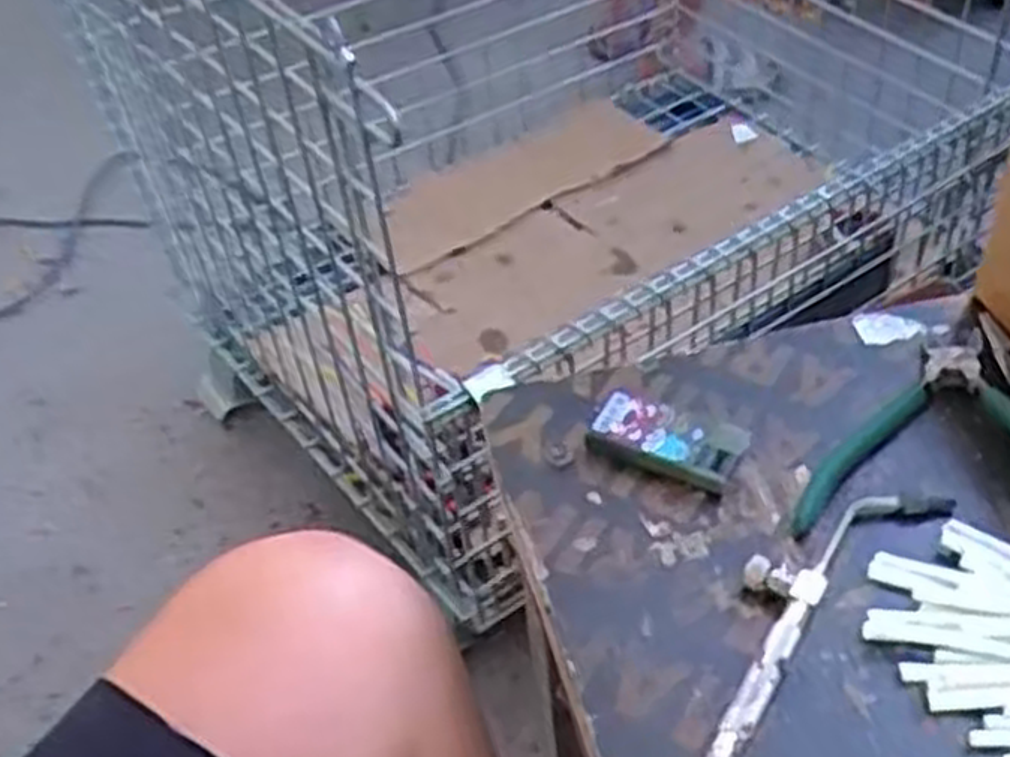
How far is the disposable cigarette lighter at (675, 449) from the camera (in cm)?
50.3
